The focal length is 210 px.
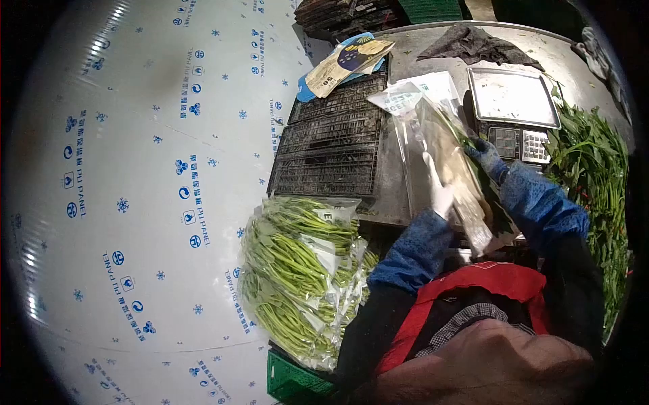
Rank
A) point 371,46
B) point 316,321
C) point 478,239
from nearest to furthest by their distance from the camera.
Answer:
point 478,239 < point 316,321 < point 371,46

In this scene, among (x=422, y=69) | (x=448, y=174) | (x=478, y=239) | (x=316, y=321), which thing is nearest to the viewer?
(x=478, y=239)

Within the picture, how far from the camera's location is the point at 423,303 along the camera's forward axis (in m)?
0.25

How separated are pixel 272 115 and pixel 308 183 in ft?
1.69

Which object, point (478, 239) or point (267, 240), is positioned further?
point (267, 240)

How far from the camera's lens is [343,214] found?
73.4cm

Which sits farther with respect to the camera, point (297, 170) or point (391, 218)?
point (297, 170)

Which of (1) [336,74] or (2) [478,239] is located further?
(1) [336,74]

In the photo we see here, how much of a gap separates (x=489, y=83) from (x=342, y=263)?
0.86m

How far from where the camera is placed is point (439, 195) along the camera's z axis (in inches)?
16.65

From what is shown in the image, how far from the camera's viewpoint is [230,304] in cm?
85.1

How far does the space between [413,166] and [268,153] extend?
74.7cm

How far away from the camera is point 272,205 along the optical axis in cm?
91.3

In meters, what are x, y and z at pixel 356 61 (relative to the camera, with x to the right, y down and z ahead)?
(0.170, -0.743, 0.904)

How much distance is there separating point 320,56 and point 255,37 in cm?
71.0

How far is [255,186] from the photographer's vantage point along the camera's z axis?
3.363 ft

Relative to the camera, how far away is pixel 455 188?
16.61 inches

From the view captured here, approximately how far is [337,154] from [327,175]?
3.78 inches

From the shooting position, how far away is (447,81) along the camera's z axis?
67.2 cm

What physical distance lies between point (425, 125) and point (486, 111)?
0.758 feet

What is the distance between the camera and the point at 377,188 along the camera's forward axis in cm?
74.3

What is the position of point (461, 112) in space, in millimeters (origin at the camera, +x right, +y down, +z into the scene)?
(535, -352, 625)

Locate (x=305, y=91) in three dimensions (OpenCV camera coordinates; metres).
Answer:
(-0.113, -0.659, 1.104)
